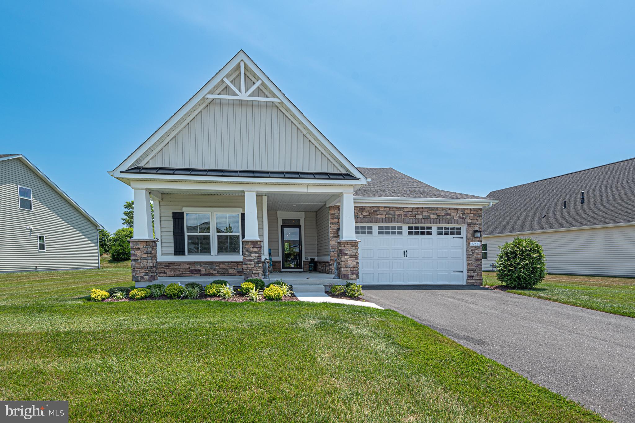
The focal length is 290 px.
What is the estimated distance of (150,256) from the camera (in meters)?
9.16

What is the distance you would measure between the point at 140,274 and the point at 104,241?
30.0m

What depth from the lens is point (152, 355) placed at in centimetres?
396

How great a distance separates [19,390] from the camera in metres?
3.05

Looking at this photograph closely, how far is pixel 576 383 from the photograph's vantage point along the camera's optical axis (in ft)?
11.8

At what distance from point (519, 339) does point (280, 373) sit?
4.43 meters

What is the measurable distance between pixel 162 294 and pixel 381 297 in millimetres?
6456

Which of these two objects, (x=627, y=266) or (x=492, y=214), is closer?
(x=627, y=266)

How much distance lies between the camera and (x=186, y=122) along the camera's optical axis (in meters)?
9.67

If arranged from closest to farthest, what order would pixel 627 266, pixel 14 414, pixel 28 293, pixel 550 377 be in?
pixel 14 414
pixel 550 377
pixel 28 293
pixel 627 266

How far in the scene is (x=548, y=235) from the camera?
19.0m

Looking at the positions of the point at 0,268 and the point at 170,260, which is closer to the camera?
the point at 170,260

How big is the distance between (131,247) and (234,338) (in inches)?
250

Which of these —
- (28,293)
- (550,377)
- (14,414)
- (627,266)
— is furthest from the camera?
(627,266)

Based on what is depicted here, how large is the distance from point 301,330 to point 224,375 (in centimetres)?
195

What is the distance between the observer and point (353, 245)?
32.4 ft

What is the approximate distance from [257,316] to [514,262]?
34.3ft

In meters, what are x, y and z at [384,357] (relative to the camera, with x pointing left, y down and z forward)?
(-0.93, 2.02, 4.08)

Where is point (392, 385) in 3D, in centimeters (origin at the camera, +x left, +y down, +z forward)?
(-85, 196, 334)

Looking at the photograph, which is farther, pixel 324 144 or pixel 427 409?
pixel 324 144

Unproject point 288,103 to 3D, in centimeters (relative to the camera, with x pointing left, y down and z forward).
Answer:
(99, -366, 1002)

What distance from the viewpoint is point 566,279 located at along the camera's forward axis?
1498cm

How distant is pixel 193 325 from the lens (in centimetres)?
528
